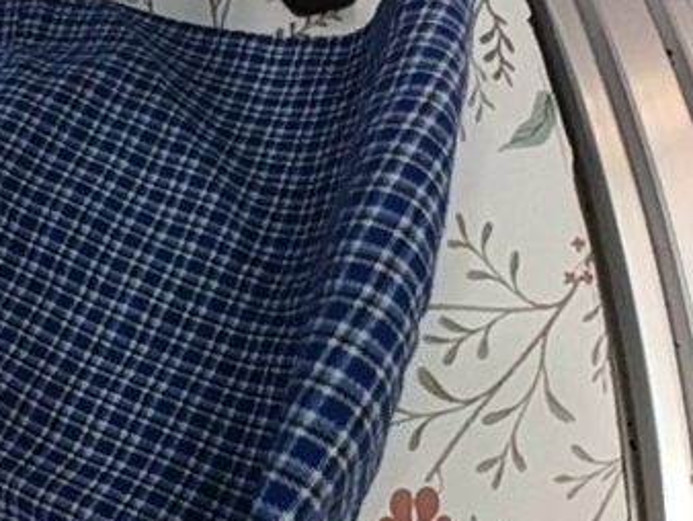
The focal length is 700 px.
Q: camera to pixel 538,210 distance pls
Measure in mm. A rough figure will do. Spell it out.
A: one hundred ninety-six millimetres
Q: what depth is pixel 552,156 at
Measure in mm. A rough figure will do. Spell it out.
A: two hundred two millimetres
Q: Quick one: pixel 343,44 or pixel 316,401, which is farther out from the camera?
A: pixel 343,44
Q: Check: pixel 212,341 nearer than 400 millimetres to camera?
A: yes
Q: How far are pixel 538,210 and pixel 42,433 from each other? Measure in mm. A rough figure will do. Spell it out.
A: one hundred forty-seven millimetres
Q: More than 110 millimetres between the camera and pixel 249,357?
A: yes
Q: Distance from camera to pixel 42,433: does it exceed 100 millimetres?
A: yes
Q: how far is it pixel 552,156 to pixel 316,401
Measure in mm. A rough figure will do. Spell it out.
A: one hundred twenty-eight millimetres
